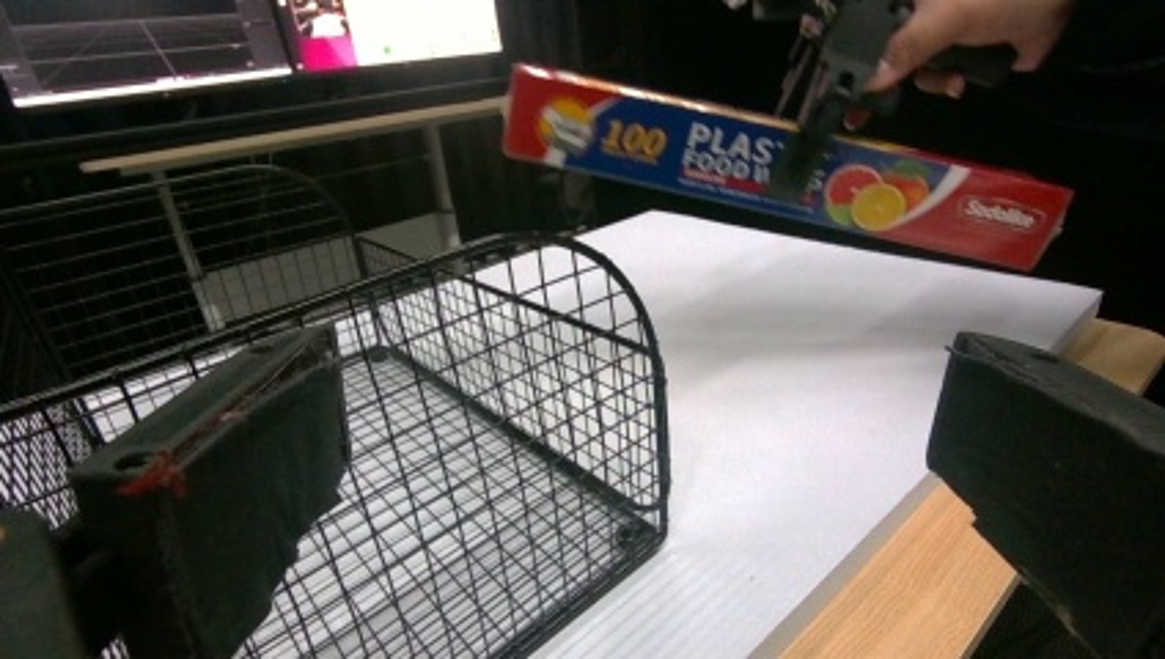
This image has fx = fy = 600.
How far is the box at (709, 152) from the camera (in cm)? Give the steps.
Actual size ≈ 34.1 cm
Edge pixels: (510, 108), (1057, 231)
Size in pixels = √((1057 - 510)² + (231 - 108)²) = 561 px
Distance = focal length · actual size / size in pixels = 600 · 34.1 / 561 = 36.5 cm
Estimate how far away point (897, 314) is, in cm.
48.1
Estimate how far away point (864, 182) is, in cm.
35.9
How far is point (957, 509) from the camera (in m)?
0.307
